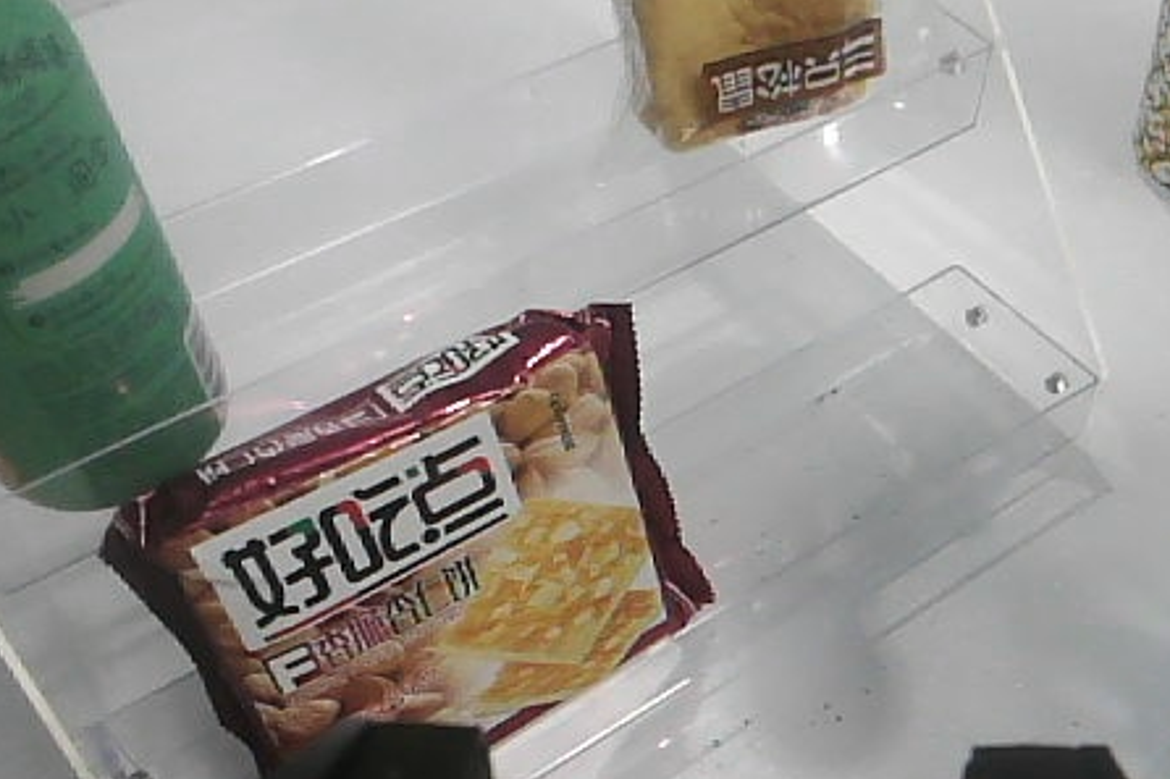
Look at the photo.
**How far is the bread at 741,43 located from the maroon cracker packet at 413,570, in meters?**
Straight line: 0.189 meters.

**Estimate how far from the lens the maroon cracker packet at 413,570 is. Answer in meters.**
Roughly 0.342 meters.

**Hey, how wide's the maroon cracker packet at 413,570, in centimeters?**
Around 13.6 centimeters across.

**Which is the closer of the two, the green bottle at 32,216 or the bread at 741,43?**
Should be the green bottle.

